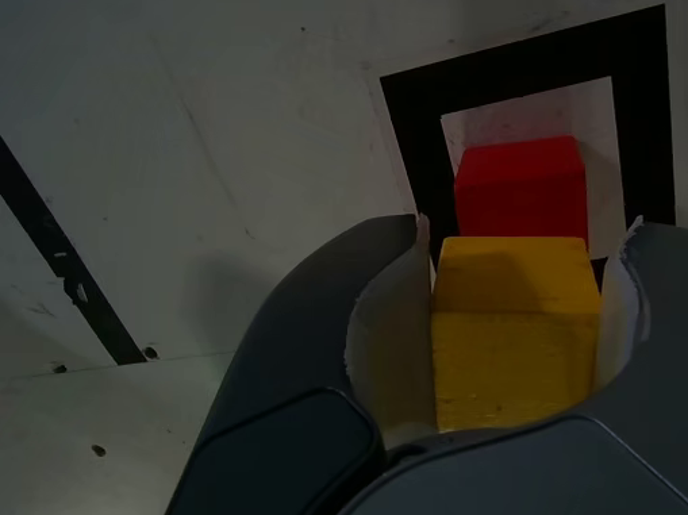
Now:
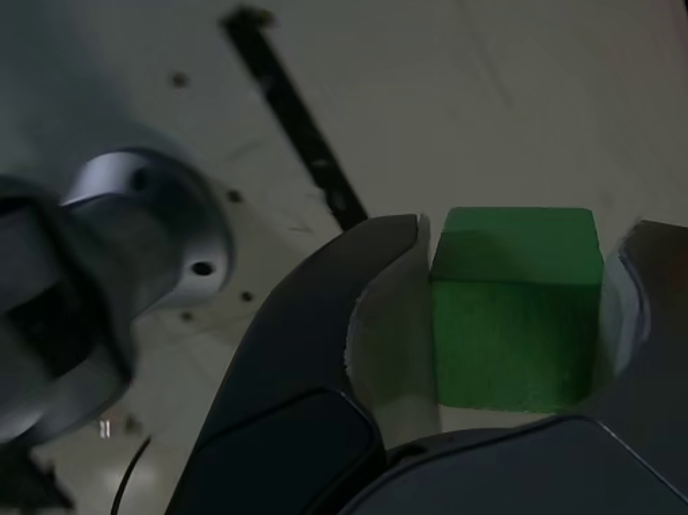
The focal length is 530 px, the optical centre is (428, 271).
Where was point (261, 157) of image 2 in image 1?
out of view
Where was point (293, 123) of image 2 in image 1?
[23, 207]
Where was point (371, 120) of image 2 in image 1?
[109, 221]
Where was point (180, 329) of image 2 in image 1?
out of view
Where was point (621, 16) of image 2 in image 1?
[353, 180]
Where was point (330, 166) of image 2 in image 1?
[69, 257]
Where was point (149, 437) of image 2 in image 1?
out of view
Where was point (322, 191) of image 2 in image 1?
[60, 279]
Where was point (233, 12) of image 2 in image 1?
out of view
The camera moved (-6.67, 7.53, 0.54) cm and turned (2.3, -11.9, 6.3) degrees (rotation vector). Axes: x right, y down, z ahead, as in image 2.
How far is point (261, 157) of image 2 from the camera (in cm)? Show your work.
Same point in image 1: out of view, so can't triangulate
Depth by eye ~ 28.9 cm
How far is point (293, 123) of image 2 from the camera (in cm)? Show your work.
Same point in image 1: (23, 207)
Lens distortion: small
Corrected for the turn = (23, 207) rotated by (-2.3, 11.9, -6.3) degrees = (173, 269)
Disparity in y = 269 - 123 = 146 px
Pixels from centre = 269 - 271 = -2 px
Depth = (focal length * move down - pixels from centre * move ahead) / disparity = (530 * 7.53 - (-2) * 0.54) / 146 = (3990.9 - (-1.08)) / 146 = 3991.98 / 146 = 27.3 cm
